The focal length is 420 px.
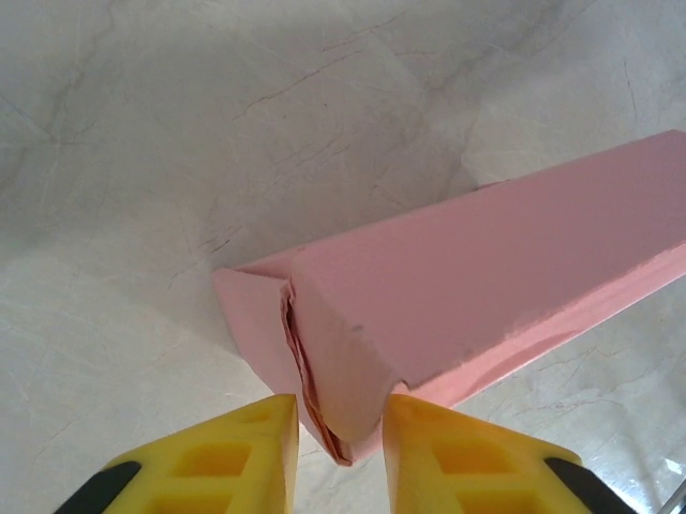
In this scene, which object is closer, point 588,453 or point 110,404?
point 110,404

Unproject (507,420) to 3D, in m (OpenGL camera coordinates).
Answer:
(0.104, -0.099, -0.254)

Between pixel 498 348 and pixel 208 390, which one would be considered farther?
pixel 208 390

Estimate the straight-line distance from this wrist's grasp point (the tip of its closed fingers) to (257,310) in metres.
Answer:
0.044

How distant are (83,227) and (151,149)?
4.0cm

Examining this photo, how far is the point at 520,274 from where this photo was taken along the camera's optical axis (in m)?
0.098

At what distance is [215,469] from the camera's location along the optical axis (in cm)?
7.2

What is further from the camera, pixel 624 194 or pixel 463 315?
pixel 624 194

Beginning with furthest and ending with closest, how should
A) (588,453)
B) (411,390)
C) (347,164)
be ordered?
(588,453)
(347,164)
(411,390)

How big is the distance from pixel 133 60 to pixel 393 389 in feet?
0.522

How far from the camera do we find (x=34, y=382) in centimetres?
15.3

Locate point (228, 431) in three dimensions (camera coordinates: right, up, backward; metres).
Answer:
(-0.019, -0.030, -0.073)

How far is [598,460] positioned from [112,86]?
36.8cm

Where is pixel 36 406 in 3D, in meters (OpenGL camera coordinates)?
(-0.110, -0.055, -0.153)

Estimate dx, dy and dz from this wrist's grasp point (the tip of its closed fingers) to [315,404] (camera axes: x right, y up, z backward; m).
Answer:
(-0.006, 0.001, -0.007)

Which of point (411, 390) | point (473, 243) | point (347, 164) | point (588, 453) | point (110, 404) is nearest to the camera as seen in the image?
point (411, 390)

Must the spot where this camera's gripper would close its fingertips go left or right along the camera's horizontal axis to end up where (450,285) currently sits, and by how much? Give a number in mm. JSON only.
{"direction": "right", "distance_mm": 24}

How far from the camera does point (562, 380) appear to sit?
10.78 inches

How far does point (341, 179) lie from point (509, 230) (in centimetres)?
10.5

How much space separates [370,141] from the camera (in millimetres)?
207

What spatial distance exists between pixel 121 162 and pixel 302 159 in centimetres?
7.5

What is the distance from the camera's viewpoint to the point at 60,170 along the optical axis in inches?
6.03

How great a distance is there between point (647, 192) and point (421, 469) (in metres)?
0.120

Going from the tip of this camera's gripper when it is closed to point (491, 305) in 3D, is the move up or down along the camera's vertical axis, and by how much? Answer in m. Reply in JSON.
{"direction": "up", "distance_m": 0.025}

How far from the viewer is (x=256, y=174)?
7.24 inches

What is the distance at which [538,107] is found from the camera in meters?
0.254

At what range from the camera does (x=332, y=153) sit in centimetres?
19.9
